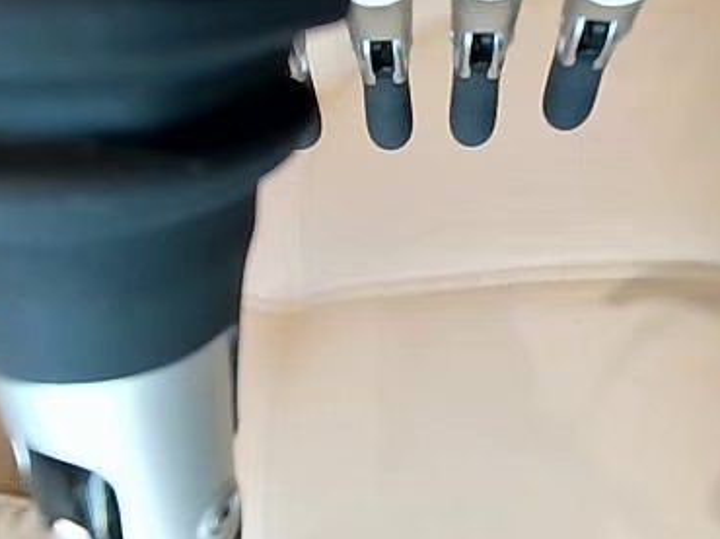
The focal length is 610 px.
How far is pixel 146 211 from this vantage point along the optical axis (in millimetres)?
53

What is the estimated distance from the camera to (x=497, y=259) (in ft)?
1.063

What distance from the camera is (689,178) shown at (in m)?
0.299

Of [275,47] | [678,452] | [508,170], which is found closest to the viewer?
[275,47]

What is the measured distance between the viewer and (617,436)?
0.269 metres

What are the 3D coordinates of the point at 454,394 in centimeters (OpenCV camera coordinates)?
(4.9, 6.4, 31.7)

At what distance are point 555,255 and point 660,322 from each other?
2.21 inches

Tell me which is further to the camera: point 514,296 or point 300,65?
point 514,296

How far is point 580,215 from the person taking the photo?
308 millimetres

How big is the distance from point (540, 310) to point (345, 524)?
0.156 meters

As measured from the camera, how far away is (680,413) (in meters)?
0.265

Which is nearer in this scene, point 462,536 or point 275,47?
point 275,47

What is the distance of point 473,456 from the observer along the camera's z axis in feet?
0.988

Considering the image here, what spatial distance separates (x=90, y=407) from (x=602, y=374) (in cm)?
25.8

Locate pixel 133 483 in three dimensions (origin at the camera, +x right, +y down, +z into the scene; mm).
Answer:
(-26, 25, 71)

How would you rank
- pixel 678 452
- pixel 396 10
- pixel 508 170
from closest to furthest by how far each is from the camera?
pixel 396 10 < pixel 678 452 < pixel 508 170

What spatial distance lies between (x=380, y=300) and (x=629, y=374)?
142 millimetres

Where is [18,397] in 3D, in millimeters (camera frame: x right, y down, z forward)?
(-35, 13, 64)

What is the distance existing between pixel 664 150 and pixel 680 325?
88mm

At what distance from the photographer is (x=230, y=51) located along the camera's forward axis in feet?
0.170

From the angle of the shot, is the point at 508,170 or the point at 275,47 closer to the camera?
the point at 275,47

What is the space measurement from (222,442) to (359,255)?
0.307m

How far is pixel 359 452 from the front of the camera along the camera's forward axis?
1.129 ft
